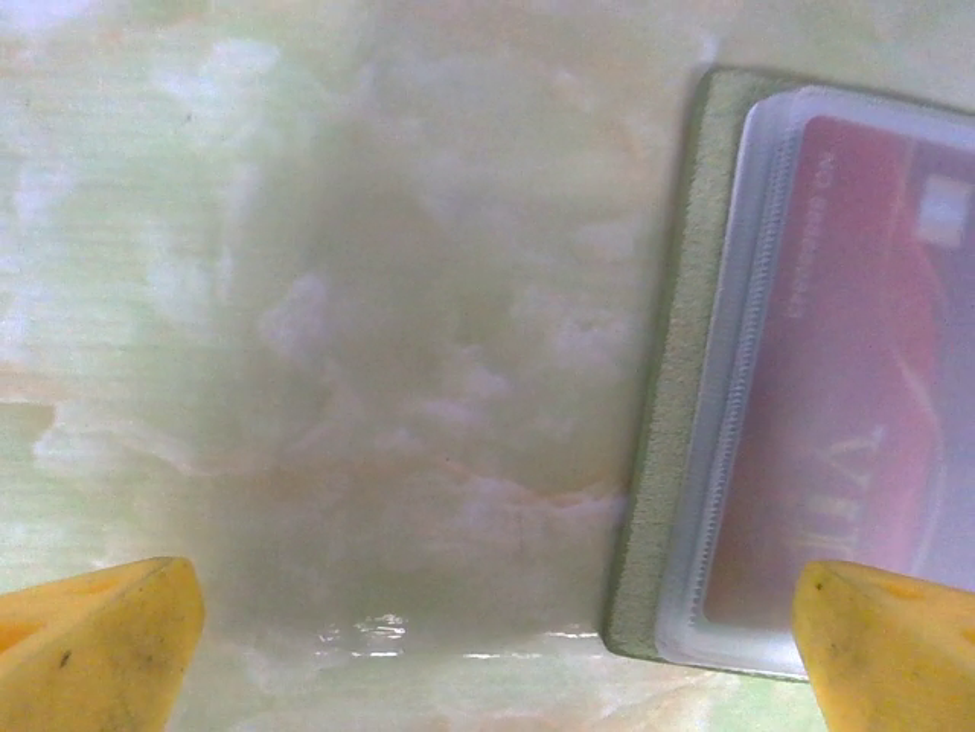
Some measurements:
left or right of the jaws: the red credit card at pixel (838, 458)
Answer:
Right
